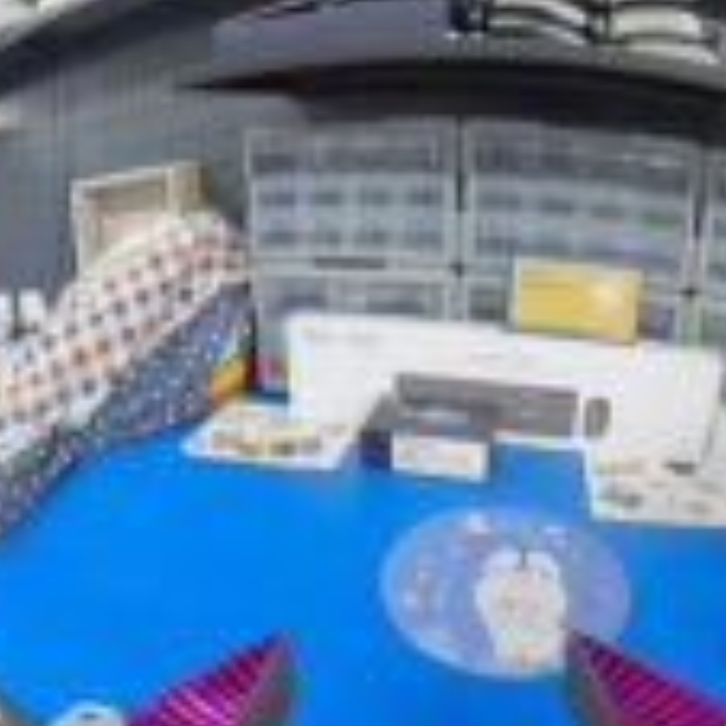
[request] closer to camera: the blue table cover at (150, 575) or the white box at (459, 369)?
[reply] blue table cover
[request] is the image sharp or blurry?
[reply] pretty blurry and low-res
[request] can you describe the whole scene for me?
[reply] there's a bright blue work surface with a round bunny mat, a small dark box, some illustrated cards and a long white box with a keyboard and mouse pictured on it. a patterned cloth is draped on the left, and clear-fronted storage drawers line the back under a dark shelf. two purple and grey gripper jaws poke in at the bottom.
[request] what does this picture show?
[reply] it shows a gripper's view of a blue tabletop with boxes, cards and a round mat in front of some storage drawers.
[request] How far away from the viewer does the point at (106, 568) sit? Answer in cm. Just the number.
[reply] 47.0
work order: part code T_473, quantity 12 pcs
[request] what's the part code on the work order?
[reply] the part code is T_473.
